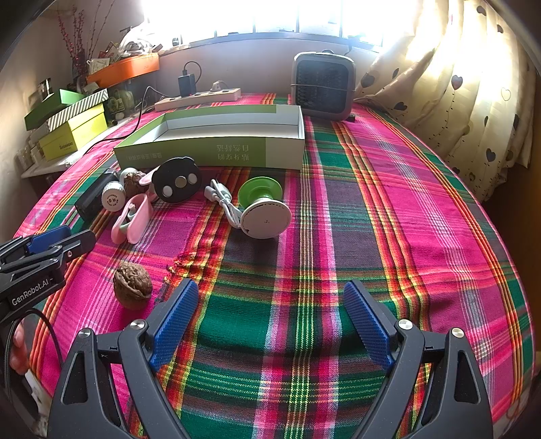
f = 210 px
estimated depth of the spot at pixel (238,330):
10.3 cm
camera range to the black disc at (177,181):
17.0 cm
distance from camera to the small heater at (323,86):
29.6 cm
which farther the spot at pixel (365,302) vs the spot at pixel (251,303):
the spot at pixel (251,303)
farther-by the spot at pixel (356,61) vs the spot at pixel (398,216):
28.7 cm
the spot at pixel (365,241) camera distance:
14.6 cm
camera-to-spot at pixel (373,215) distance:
16.5 cm
